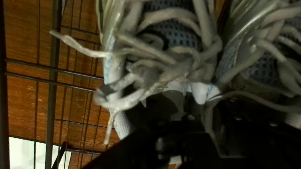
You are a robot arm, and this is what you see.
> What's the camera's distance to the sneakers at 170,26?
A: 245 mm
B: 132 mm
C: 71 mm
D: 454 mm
B
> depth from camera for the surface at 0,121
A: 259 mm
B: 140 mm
A
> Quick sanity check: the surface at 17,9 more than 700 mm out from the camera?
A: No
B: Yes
A
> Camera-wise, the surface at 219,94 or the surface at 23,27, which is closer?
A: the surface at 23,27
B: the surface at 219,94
B
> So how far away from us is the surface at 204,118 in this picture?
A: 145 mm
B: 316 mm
A
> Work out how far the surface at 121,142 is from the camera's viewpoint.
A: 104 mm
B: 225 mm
A
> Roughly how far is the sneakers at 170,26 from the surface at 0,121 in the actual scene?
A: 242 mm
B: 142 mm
A
